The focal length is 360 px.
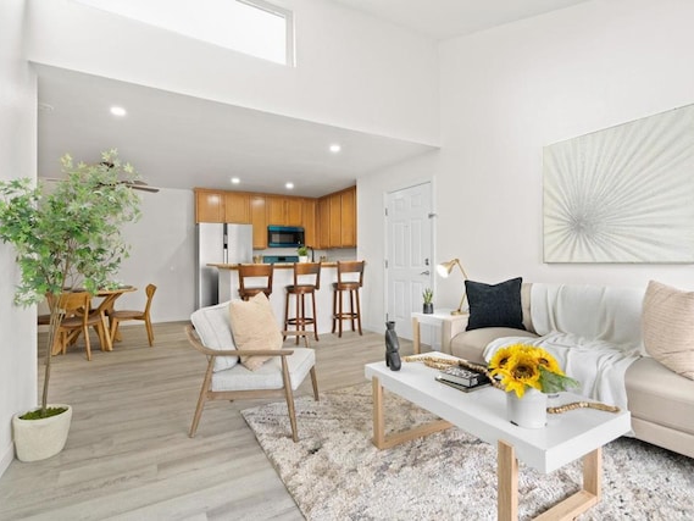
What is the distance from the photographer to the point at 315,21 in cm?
335

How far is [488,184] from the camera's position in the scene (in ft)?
11.9

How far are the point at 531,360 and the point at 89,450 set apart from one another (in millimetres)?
2428

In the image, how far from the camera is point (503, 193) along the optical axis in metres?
3.50

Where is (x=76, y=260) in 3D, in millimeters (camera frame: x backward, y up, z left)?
(-2084, 0, 1529)

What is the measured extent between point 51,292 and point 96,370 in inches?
82.8

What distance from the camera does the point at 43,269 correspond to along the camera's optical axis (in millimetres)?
1975

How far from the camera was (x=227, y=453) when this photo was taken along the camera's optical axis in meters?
2.05

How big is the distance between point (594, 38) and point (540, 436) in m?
3.17

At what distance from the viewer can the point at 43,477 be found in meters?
1.87

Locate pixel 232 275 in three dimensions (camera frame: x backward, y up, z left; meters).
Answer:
(-4.78, -0.19, 1.51)

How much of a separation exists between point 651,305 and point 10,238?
11.8ft

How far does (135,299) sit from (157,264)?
0.70 meters

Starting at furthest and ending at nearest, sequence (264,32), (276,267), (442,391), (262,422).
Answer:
(276,267) → (264,32) → (262,422) → (442,391)

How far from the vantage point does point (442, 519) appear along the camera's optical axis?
144cm

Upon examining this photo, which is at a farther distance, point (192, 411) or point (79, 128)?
point (79, 128)

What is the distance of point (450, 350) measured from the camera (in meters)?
3.05

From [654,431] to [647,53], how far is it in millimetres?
2574

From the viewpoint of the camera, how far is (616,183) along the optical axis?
105 inches

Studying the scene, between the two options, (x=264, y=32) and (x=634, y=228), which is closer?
(x=634, y=228)

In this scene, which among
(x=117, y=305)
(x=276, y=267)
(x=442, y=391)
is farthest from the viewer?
(x=117, y=305)

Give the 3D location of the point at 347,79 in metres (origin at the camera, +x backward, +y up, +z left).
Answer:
(-3.54, 1.79, -0.01)
